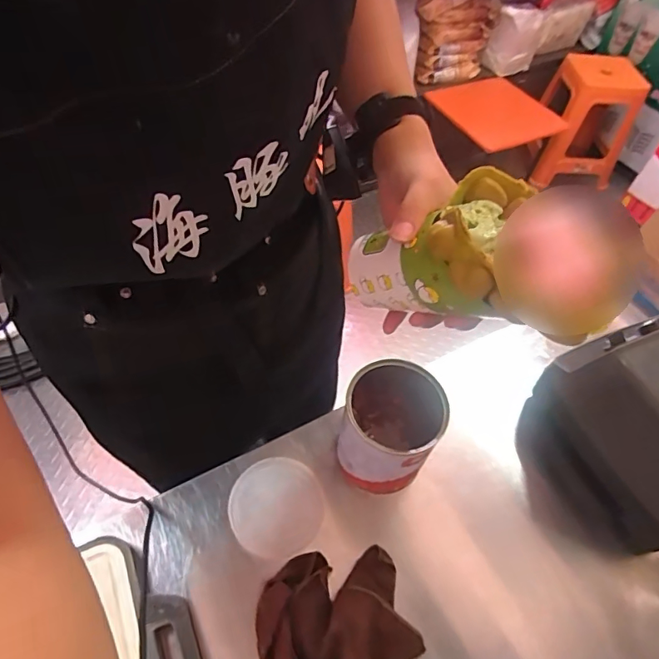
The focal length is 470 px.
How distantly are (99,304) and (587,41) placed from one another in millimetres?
2520

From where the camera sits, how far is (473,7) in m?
1.71

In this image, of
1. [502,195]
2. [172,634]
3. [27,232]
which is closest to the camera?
[27,232]

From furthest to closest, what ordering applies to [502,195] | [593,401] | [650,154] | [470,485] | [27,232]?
[650,154] → [470,485] → [593,401] → [502,195] → [27,232]

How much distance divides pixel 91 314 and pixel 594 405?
0.50 meters

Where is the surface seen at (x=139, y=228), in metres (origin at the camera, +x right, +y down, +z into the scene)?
(-0.104, -0.055, 0.255)

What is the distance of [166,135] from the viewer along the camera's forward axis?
0.23 meters

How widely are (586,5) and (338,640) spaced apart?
2434 mm

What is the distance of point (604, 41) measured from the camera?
2051 millimetres

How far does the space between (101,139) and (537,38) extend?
2252 mm

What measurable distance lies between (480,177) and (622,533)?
0.45 meters

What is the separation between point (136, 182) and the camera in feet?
0.78

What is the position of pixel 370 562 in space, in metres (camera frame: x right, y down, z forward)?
(0.041, 0.235, 0.481)

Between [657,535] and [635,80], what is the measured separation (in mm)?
2000

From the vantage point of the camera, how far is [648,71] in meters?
1.96

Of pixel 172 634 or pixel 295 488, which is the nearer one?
pixel 172 634

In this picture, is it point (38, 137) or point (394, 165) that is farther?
point (394, 165)

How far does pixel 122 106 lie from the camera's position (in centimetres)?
20.6

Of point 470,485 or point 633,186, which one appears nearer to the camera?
point 470,485

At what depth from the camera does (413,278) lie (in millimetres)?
297

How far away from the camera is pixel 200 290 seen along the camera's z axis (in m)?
0.41

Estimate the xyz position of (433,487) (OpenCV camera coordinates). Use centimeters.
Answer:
(21.1, 32.2, 96.9)

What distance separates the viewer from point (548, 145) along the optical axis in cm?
199.4
